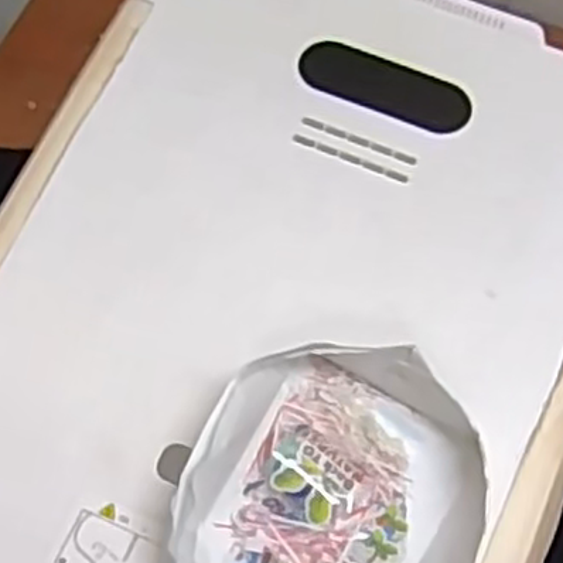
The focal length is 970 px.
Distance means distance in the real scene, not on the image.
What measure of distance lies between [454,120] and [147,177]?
0.21 metres

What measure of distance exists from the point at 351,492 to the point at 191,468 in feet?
0.33

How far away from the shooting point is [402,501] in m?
0.56

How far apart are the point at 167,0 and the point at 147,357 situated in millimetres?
275

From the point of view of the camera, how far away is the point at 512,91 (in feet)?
2.26

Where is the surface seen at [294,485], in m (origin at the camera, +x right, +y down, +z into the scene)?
(0.008, 0.118, 0.551)

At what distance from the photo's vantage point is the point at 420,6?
28.53 inches

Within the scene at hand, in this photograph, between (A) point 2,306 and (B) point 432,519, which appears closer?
(B) point 432,519

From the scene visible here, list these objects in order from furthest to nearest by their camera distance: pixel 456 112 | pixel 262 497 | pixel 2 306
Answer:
pixel 456 112 > pixel 2 306 > pixel 262 497

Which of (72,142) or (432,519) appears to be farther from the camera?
(72,142)

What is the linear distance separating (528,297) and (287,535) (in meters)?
0.22

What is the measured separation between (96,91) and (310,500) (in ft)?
1.07

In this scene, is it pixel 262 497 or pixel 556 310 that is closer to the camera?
pixel 262 497

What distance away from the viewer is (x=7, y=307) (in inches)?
24.00

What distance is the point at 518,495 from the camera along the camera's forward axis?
57.3cm

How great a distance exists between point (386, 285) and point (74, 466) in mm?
227

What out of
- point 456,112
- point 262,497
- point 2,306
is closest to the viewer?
point 262,497

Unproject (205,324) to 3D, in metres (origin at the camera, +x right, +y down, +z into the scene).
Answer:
(-0.048, 0.027, 0.607)

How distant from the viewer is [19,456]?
0.57 meters

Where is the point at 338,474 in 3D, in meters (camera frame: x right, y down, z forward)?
(0.033, 0.112, 0.555)

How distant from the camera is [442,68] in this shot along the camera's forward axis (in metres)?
0.70

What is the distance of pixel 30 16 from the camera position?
0.95 meters

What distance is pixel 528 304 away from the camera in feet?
2.04
